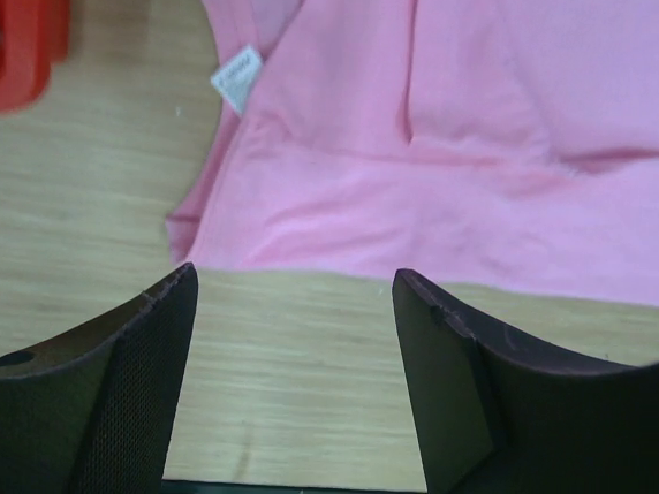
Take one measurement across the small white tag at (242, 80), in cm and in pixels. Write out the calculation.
Physical span ≈ 3.0 cm
Endpoints: (222, 98), (262, 65)
Apparent span = sqrt((262 - 222)^2 + (98 - 65)^2) = 52 px
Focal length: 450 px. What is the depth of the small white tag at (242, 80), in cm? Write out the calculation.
Distance = focal length * physical span / apparent span = 450 * 3.0 / 52 = 26.0 cm
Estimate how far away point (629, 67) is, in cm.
28.2
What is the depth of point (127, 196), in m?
0.28
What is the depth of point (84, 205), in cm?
28.3
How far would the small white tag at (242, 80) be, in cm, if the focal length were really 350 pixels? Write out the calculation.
Distance = focal length * physical span / apparent span = 350 * 3.0 / 52 = 20.2 cm
